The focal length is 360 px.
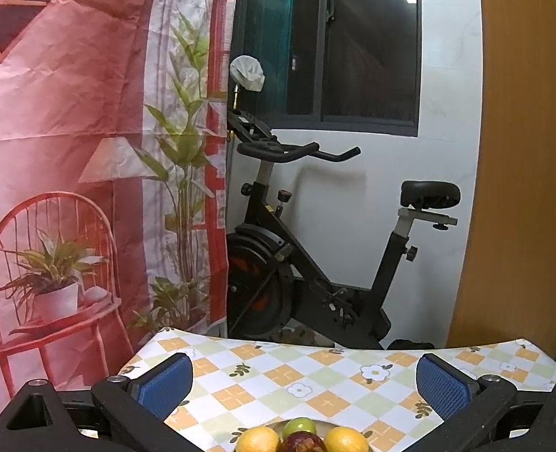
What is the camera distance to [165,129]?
109.0cm

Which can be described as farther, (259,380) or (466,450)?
(259,380)

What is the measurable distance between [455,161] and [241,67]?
115.3 cm

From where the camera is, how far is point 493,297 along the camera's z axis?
28.99 inches

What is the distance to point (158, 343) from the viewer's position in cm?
71.0

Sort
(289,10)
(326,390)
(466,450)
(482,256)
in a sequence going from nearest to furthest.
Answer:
(466,450)
(326,390)
(482,256)
(289,10)

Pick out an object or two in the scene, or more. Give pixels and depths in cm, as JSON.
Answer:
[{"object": "exercise bike", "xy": [342, 307], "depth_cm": 131.1}, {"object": "worktop", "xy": [340, 380], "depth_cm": 59.3}, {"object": "printed red backdrop", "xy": [44, 162], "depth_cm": 76.1}, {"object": "dark purple fruit", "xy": [303, 446], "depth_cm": 36.3}, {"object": "wooden panel", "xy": [533, 138], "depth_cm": 63.6}]

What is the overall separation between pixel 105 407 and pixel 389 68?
5.452ft

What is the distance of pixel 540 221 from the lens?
0.65 metres

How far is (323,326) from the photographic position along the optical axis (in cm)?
139.4

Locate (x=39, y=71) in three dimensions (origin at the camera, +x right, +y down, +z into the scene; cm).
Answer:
(-58.7, -39.8, 68.7)

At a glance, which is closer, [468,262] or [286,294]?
[468,262]

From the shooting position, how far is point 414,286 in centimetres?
143.1

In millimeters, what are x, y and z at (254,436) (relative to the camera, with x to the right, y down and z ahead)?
(-32, 254, 388)

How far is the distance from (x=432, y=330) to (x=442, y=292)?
183 mm

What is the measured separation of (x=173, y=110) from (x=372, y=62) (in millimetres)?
934

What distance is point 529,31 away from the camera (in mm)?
591

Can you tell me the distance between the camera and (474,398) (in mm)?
75
